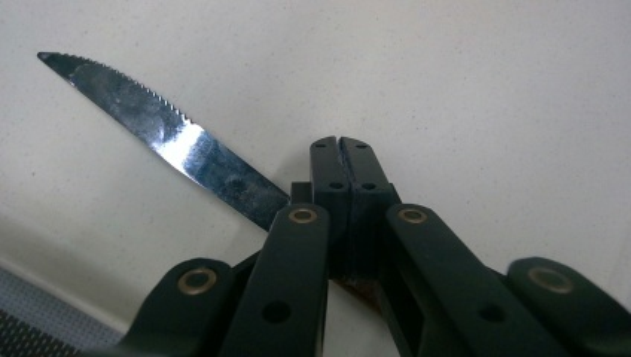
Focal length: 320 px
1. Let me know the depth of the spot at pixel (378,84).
12.1 cm.
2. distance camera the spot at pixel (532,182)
12.3 cm.
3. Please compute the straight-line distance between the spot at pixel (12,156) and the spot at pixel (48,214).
2.2 cm.
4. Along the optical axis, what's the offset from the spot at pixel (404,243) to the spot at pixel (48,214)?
3.6 cm.
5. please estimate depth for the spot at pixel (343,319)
10.7 cm.
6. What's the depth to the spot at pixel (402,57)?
12.4 cm.
